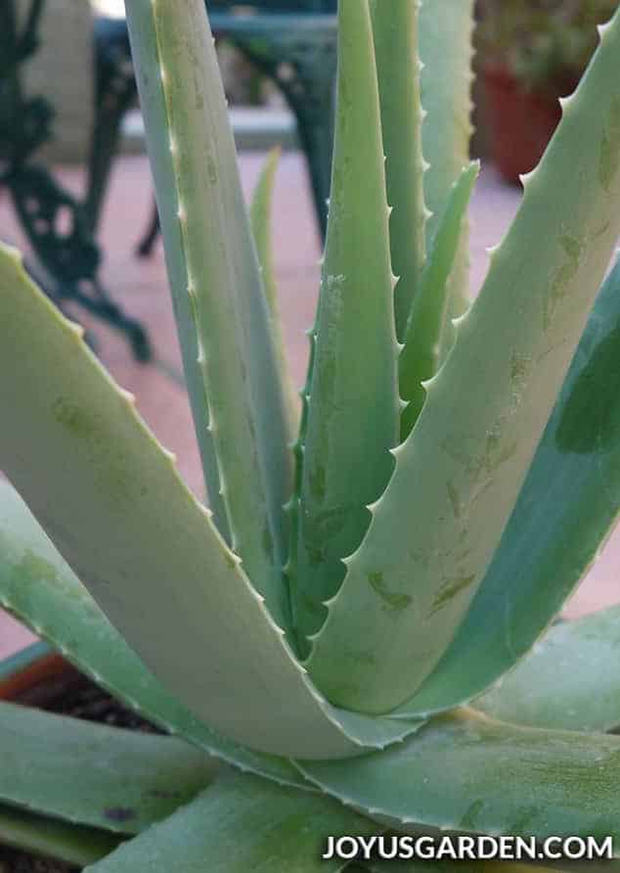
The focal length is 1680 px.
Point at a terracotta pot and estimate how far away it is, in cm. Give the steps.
Pixel: (518, 121)
Edge pixels: (510, 73), (518, 181)
Span in the image = sqrt((518 - 510)^2 + (181 - 73)^2) = 108 px
Physical span ≈ 25.0 cm
Depth = focal length * physical span / span in the image = 1680 * 25.0 / 108 = 388.9 cm
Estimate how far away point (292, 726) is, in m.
1.429
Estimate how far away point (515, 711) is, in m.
1.543
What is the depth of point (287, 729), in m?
1.432
